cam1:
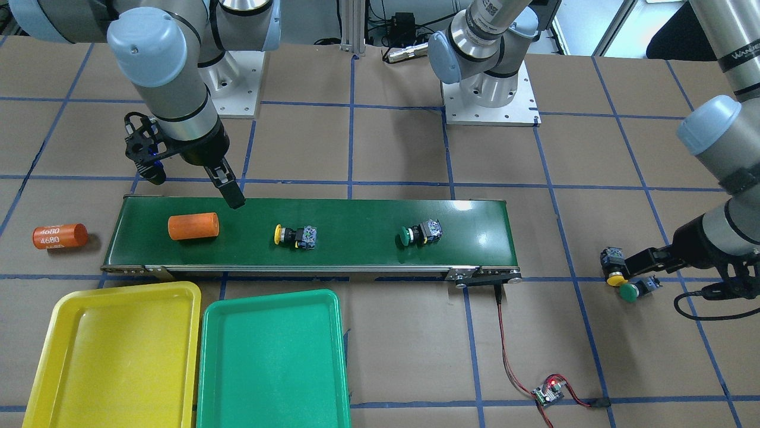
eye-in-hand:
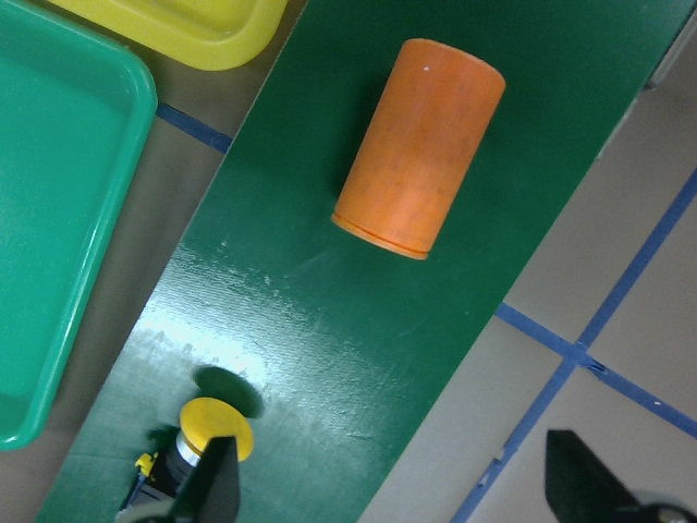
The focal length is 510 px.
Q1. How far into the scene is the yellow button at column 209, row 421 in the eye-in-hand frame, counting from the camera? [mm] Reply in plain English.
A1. The yellow button at column 209, row 421 in the eye-in-hand frame sits about 250 mm away.

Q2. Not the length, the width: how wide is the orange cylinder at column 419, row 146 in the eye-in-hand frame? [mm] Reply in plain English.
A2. The orange cylinder at column 419, row 146 in the eye-in-hand frame: about 46 mm.

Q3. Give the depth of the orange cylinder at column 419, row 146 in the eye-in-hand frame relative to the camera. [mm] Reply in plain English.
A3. Maybe 202 mm.

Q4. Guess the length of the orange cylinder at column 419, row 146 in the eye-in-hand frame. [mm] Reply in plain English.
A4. Around 82 mm long.

